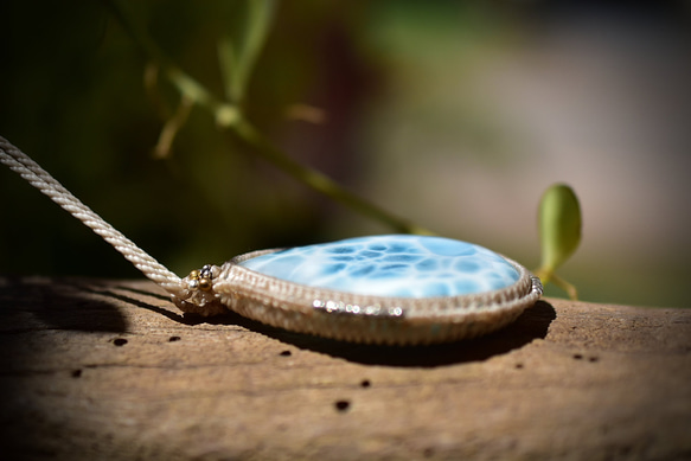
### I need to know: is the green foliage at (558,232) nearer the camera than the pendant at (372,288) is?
no

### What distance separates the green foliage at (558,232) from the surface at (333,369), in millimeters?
49 millimeters

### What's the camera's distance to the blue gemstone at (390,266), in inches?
4.4 inches

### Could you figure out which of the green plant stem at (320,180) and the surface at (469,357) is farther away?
the green plant stem at (320,180)

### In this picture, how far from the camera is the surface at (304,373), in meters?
0.104 meters

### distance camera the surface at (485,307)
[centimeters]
10.5 centimeters

